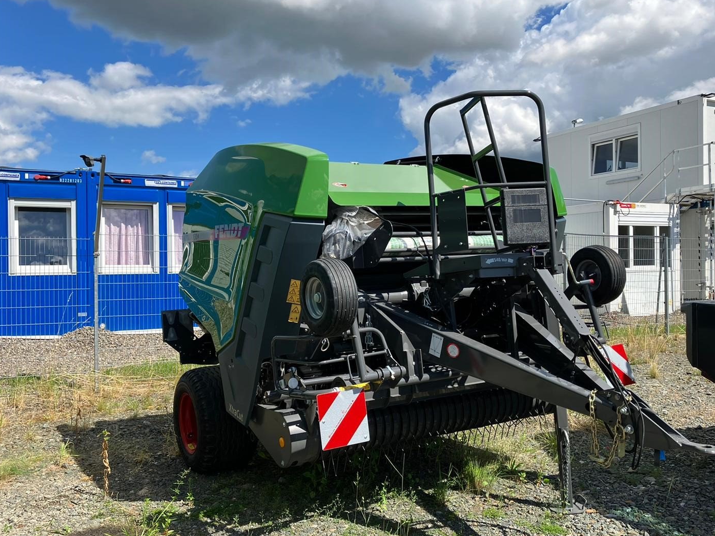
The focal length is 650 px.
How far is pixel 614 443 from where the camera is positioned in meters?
3.28

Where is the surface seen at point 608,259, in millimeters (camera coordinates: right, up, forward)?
(1652, 56, 4277)

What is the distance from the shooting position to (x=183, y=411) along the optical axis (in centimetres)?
511

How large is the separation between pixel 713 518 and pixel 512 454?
56.8 inches

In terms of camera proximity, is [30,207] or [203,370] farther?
[30,207]

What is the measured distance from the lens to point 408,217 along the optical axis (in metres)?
4.60

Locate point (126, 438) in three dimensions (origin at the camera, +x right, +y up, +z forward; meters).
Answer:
(-2.12, -1.56, 5.95)

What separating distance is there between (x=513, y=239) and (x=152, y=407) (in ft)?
16.2

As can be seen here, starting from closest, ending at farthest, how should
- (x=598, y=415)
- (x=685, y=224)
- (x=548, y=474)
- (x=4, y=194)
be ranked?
1. (x=598, y=415)
2. (x=548, y=474)
3. (x=4, y=194)
4. (x=685, y=224)

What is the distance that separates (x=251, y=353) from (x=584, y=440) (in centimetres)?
311

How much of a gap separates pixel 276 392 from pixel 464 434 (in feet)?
6.70

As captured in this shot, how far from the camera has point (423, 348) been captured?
3785 mm

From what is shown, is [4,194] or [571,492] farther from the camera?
[4,194]

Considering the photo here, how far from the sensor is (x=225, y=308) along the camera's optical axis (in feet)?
14.6

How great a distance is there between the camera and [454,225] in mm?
3816

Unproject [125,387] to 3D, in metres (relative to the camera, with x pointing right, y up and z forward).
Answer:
(-2.83, -1.46, 7.94)

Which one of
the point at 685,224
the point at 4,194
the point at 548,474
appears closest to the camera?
the point at 548,474

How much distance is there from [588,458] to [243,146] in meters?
3.53

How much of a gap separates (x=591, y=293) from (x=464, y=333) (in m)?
0.90

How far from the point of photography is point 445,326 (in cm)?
402

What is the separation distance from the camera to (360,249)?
4.30 metres

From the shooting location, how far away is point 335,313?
10.8 ft

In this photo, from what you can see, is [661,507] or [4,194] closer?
[661,507]
